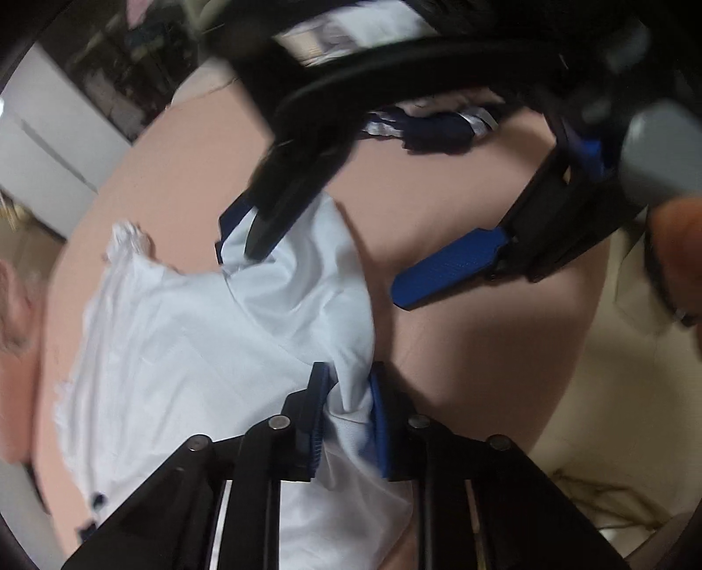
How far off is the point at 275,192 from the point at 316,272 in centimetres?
7.4

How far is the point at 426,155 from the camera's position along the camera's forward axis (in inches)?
6.23

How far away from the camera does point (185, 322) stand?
0.163 meters

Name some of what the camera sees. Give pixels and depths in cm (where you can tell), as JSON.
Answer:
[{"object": "beige floor", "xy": [614, 417]}, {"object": "pink bed", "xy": [176, 166], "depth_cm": 32.0}, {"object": "white shirt", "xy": [206, 341], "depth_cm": 15.3}]

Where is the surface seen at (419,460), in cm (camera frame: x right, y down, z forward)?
(2.1, 4.7, 6.6)

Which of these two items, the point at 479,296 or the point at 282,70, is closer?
the point at 282,70

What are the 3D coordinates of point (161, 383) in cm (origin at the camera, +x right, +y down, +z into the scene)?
(-13.3, 6.1, 15.3)

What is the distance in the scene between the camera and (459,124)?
5.29 inches

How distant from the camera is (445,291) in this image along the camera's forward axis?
12.4cm

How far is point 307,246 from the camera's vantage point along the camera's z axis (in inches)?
5.44

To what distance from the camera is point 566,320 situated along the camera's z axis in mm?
99

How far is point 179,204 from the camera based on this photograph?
264 mm

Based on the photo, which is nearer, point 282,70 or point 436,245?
point 282,70

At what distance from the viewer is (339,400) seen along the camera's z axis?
104 mm

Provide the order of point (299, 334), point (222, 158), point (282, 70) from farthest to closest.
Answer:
point (222, 158) → point (299, 334) → point (282, 70)

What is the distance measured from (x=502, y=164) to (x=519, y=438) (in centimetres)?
15.7

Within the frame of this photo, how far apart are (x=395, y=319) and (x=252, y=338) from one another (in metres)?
0.078

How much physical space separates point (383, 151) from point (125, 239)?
12.28 inches
